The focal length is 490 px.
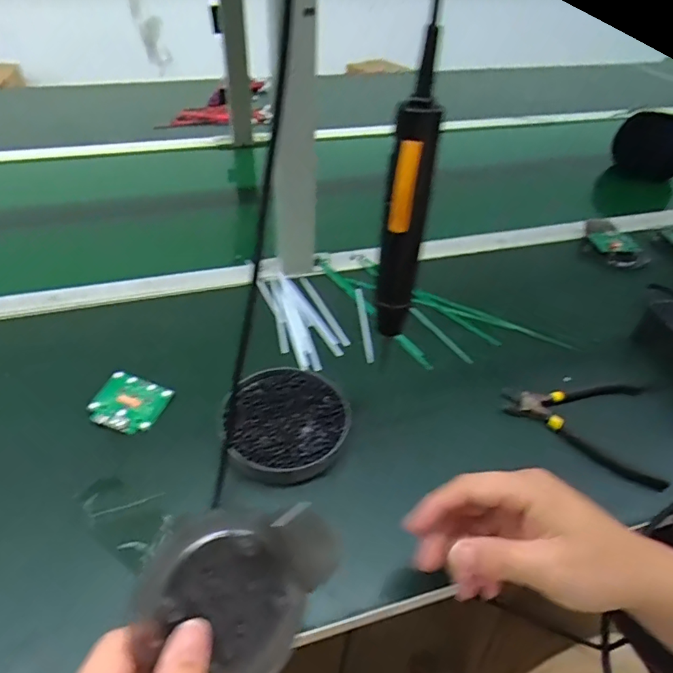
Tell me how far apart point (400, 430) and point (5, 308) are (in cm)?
45.8

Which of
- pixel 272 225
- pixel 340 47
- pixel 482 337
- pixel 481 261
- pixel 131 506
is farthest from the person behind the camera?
pixel 481 261

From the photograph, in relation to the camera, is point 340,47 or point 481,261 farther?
point 481,261

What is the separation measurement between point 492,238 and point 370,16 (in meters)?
0.413

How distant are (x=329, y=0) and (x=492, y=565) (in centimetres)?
46.1

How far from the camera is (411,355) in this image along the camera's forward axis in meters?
0.539

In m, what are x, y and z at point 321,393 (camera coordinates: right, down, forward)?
(-0.015, 0.054, 0.469)

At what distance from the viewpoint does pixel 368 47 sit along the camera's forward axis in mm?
401

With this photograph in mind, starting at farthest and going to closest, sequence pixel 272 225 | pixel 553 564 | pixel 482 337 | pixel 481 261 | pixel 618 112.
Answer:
pixel 618 112 → pixel 481 261 → pixel 272 225 → pixel 482 337 → pixel 553 564

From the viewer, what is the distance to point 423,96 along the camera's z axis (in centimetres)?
31.5

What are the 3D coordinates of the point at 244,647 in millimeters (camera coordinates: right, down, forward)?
(-46, 157, 249)

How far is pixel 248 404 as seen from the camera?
0.456 metres

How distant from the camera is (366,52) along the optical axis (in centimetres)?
40.6

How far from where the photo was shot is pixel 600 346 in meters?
0.551

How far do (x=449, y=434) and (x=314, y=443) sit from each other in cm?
13.0

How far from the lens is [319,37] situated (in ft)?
1.542

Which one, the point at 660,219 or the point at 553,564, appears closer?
the point at 553,564

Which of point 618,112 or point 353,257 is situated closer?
point 353,257

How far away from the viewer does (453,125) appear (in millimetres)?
1161

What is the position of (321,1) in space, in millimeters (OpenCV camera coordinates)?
(-14, -301, 445)

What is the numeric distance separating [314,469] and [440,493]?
4.90 inches

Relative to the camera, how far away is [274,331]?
56.3 cm

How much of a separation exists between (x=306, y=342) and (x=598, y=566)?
1.123ft
